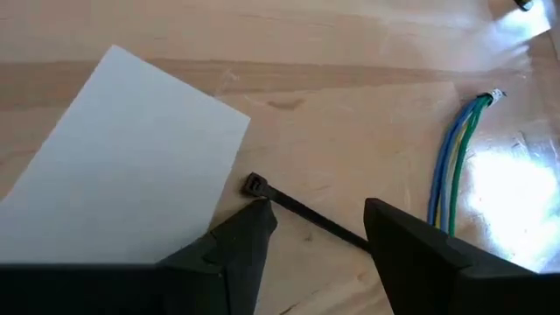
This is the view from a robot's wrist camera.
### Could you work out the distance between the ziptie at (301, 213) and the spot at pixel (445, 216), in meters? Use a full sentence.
Between the ziptie at (301, 213) and the spot at pixel (445, 216), the distance is 0.093 meters.

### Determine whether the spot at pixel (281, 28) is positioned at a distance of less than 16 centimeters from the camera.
Yes.

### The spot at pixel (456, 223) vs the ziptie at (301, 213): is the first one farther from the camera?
Yes.

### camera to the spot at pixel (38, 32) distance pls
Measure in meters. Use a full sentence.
The spot at pixel (38, 32) lies at roughly 0.085 meters from the camera.

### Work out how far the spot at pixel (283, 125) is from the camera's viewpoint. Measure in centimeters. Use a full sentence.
The camera is separated from the spot at pixel (283, 125) by 11.7 centimeters.

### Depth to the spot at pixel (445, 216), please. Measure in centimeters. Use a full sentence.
Seen from the camera, the spot at pixel (445, 216) lies at a depth of 15.4 centimeters.

